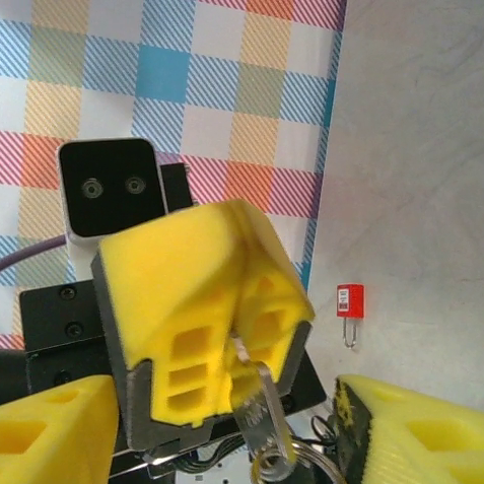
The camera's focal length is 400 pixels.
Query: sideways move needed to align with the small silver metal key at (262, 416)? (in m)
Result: 0.008 to the right
